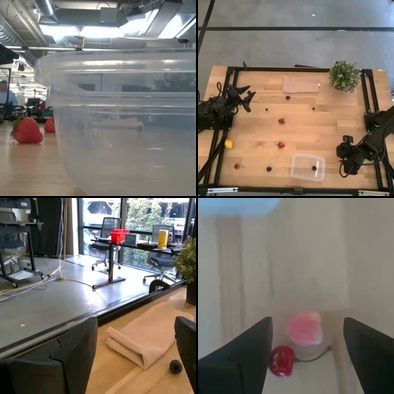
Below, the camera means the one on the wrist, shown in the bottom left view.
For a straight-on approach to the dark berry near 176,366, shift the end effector 3.5 inches to the right and 6.8 inches down.
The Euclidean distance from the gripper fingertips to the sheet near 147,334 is 12.4 inches.
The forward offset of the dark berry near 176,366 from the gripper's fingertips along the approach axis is 6.4 inches.
